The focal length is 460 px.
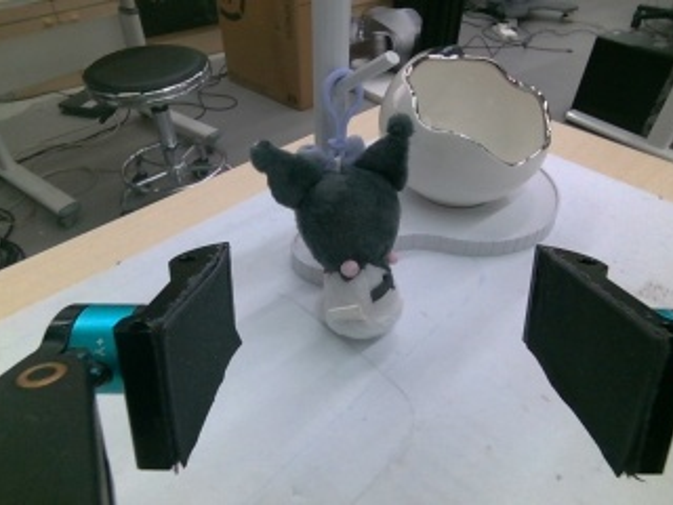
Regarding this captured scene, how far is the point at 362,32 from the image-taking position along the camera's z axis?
2099 mm

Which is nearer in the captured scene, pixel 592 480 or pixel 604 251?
pixel 592 480

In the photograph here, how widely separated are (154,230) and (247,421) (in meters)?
0.21

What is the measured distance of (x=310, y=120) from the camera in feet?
6.29

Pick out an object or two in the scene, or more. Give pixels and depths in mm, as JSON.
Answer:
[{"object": "plush toy", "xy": [348, 226], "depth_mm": 247}]

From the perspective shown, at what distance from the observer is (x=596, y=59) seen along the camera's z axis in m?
1.77

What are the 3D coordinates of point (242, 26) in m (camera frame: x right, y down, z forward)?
(-0.408, -0.985, 1.981)

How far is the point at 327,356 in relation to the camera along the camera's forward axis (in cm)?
28.3

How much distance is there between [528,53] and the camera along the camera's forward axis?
8.539 ft

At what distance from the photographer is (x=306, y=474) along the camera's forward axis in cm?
22.9

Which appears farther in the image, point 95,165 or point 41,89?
point 41,89

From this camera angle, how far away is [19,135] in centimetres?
177.3

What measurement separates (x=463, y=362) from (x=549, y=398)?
51 mm

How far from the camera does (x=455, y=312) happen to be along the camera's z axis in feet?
1.01

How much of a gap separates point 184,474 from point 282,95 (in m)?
1.96

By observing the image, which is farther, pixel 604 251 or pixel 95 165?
pixel 95 165

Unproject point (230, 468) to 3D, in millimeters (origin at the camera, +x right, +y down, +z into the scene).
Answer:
(-54, 110, 231)

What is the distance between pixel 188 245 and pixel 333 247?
0.15 meters
